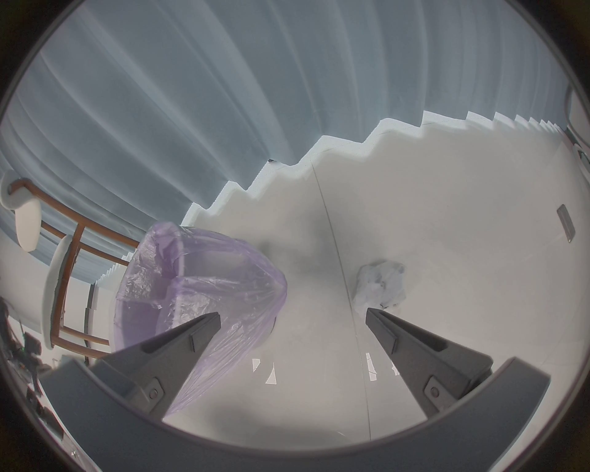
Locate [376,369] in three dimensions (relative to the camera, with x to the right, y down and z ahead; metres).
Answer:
(0.141, 0.229, 0.202)

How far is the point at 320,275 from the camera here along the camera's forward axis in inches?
12.78

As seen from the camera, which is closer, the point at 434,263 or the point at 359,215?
the point at 434,263

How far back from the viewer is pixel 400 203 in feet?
1.046

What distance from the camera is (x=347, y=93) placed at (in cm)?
28.5

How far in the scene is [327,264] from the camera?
1.082ft

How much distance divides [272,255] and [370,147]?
0.430 m

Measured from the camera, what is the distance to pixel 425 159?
0.328 m

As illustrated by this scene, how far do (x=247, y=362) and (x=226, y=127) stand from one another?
1.859ft

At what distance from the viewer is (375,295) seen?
8.76 inches

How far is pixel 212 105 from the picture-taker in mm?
292

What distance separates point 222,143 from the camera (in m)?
0.364

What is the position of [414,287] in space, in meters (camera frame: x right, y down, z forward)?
(0.222, 0.096, 0.242)

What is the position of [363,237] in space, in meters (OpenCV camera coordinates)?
(0.148, 0.004, 0.324)

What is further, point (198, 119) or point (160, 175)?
point (160, 175)

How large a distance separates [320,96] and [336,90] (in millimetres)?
58

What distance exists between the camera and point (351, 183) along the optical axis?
15.53 inches

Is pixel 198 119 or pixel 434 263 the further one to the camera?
pixel 198 119

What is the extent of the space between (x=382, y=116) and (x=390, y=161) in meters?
0.187

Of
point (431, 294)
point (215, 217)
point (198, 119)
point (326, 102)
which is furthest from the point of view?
point (215, 217)

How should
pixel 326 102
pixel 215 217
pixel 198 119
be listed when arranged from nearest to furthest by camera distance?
pixel 198 119, pixel 326 102, pixel 215 217

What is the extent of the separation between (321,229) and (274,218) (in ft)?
0.469

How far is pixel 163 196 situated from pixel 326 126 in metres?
0.650
